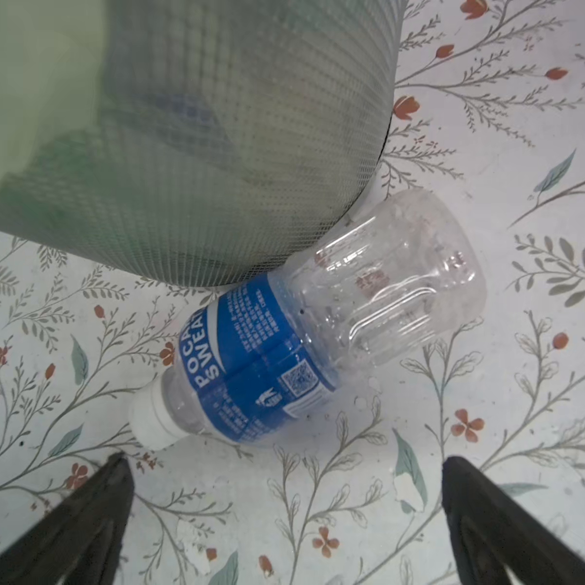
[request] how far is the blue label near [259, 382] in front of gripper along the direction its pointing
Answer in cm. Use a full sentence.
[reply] The blue label near [259, 382] lies ahead of the gripper tips, along the gripper axis, by 3.3 centimetres.
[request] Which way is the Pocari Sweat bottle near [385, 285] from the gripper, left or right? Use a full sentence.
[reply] With respect to the fingers, the Pocari Sweat bottle near [385, 285] is located on the right.
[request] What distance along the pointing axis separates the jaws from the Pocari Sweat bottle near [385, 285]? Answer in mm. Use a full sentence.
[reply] Along where the gripper points, the separation between its tips and the Pocari Sweat bottle near [385, 285] is 98 millimetres.
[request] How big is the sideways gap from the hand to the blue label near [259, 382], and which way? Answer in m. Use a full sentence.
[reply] The left/right gap between the gripper fingers and the blue label near [259, 382] measures 0.014 metres left.
